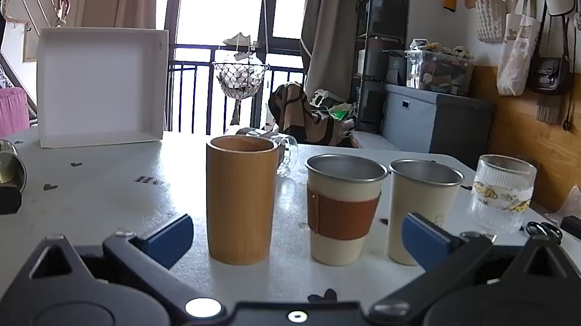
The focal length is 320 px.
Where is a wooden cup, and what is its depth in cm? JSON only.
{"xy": [241, 164], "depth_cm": 28.2}
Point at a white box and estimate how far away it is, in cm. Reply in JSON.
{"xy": [99, 78], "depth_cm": 68.4}
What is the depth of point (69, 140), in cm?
61.4
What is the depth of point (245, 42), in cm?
263.2
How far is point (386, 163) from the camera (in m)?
0.718
